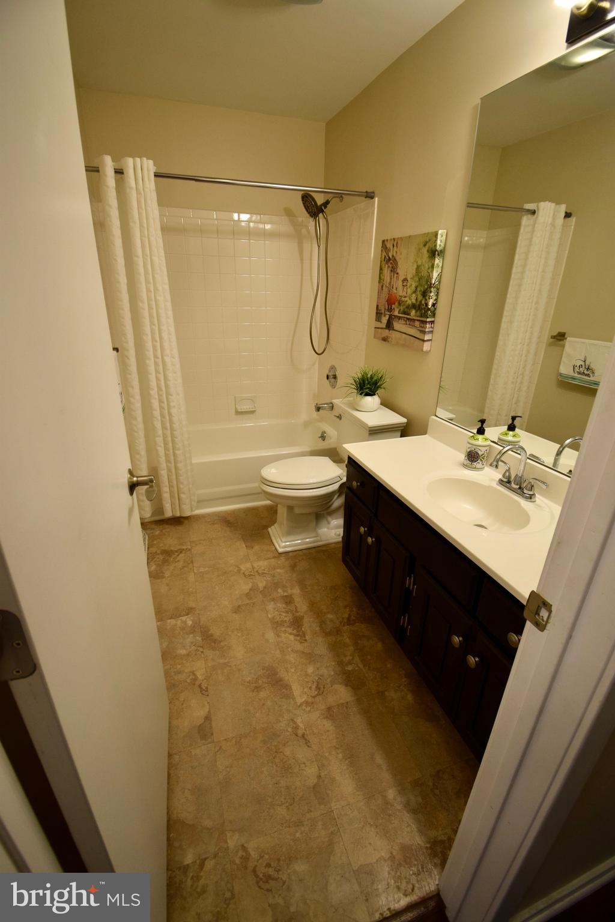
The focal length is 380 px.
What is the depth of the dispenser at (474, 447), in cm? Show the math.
Edges: (483, 418), (474, 470)
True size ≈ 21.6 cm
Apparent size = √((483 − 474)² + (470 − 418)²) = 53 px
Distance = focal length × true size ÷ apparent size = 380 × 21.6 ÷ 53 = 154.9 cm
